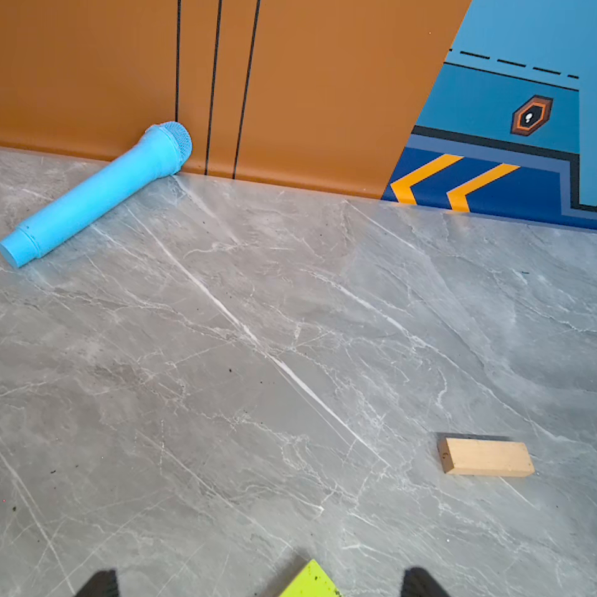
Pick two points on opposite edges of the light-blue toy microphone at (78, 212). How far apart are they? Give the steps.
Physical size ≈ 22.9 cm
Edge pixels: (10, 263), (187, 131)
Size in the image = √((187 − 10)² + (263 − 131)²) = 221 px
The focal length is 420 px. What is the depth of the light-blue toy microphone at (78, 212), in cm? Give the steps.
Depth = focal length × physical size ÷ size in the image = 420 × 22.9 ÷ 221 = 43.5 cm
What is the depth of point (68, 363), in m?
0.338
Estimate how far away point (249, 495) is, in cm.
31.0
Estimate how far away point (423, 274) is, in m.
0.477
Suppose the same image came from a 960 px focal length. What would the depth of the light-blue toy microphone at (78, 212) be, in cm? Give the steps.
Depth = focal length × physical size ÷ size in the image = 960 × 22.9 ÷ 221 = 99.5 cm
